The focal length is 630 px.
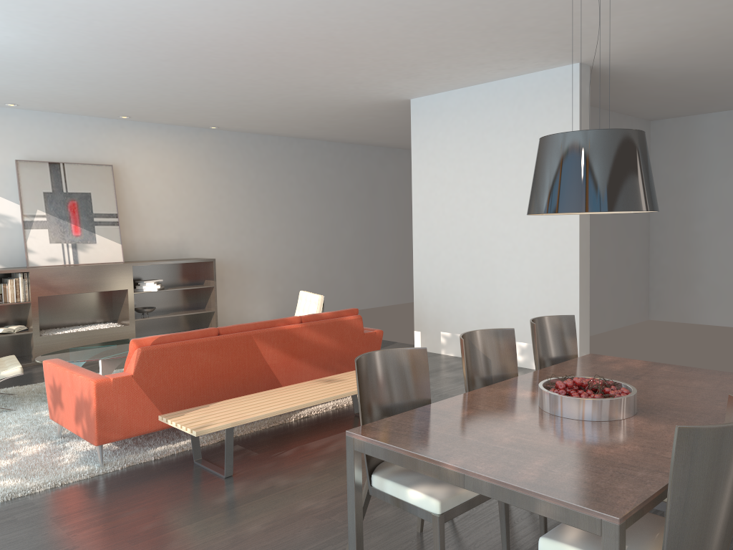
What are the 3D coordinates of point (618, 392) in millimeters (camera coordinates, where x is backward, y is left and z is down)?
(-2834, -1126, 547)

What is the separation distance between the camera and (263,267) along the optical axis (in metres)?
10.6

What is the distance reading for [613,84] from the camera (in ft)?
23.9

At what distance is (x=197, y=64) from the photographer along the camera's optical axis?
239 inches

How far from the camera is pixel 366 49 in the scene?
5.67m

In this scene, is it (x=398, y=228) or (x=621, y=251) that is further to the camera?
(x=398, y=228)

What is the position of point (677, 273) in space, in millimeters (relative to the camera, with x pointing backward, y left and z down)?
(-9822, -4813, 69)

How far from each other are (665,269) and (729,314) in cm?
111

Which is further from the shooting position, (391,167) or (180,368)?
(391,167)

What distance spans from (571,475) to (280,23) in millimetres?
4033

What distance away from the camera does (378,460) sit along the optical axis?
293 centimetres

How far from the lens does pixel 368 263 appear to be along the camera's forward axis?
485 inches

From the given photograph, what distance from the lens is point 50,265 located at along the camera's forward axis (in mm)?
7965

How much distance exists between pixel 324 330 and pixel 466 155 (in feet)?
10.3

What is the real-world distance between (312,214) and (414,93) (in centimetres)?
422

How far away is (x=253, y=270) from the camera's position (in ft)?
34.4

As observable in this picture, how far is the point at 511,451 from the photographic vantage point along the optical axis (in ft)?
7.78

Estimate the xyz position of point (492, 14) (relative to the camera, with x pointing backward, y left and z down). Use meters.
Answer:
(-4.80, -0.96, -1.93)

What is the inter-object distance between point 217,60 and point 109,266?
139 inches

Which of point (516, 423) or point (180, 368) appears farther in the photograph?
point (180, 368)

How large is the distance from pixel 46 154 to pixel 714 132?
9.35m

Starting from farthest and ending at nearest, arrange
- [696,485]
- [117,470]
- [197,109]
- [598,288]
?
[598,288] → [197,109] → [117,470] → [696,485]

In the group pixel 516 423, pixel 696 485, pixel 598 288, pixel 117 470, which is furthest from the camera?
pixel 598 288
